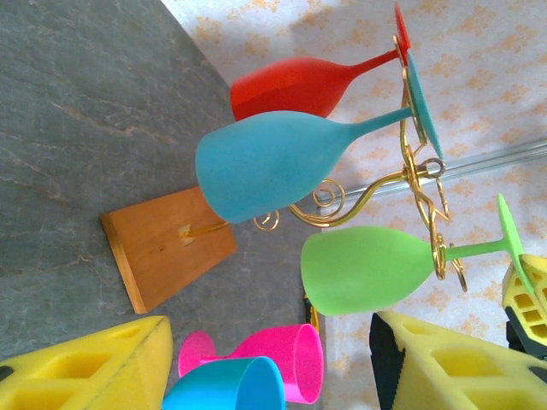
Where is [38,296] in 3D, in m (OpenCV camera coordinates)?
(-0.210, 0.083, 0.303)

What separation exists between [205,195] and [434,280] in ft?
2.514

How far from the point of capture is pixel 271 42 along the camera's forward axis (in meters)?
0.635

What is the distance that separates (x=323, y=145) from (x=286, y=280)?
1.812 feet

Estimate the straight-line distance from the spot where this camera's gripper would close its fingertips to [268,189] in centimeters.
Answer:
16.3

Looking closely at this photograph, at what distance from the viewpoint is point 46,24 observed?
1.216 ft

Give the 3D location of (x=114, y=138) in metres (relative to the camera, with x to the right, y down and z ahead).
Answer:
(-0.193, -0.083, 0.416)

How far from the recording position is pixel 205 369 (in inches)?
11.86

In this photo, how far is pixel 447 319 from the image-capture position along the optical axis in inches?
30.93

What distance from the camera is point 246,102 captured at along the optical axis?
32.9 centimetres

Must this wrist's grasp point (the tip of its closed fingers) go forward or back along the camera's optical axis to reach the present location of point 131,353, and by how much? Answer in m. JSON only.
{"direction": "back", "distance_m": 0.024}

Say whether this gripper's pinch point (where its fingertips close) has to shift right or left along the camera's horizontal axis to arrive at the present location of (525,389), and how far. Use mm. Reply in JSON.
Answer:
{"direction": "right", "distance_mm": 41}

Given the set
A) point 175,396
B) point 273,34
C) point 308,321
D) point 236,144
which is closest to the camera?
point 236,144

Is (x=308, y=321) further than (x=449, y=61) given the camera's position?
Yes

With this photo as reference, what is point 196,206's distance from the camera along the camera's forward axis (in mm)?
495

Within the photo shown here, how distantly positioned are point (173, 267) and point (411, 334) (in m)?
0.388

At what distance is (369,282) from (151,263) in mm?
252

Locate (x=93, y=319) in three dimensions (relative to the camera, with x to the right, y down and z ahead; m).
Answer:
(-0.180, 0.116, 0.342)

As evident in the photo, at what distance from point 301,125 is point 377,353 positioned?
0.184 metres

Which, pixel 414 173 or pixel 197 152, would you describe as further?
pixel 414 173

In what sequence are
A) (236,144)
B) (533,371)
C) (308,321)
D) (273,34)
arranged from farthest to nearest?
(308,321) → (273,34) → (236,144) → (533,371)

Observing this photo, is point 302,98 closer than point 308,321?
Yes

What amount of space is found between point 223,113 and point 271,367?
1.638 ft

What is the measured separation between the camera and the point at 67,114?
0.367m

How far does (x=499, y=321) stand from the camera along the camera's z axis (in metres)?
0.735

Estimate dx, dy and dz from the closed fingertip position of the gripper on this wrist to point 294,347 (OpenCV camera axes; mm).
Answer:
(26, 117, 265)

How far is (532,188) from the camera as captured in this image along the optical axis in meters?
0.819
